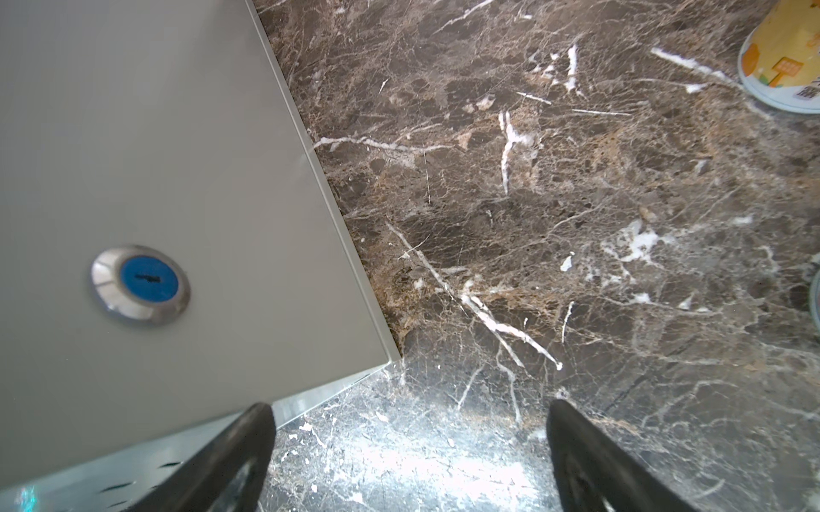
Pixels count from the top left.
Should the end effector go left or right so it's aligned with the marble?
Right
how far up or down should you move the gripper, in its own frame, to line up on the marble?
Up 2.6 centimeters
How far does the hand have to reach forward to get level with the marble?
14.7 centimeters
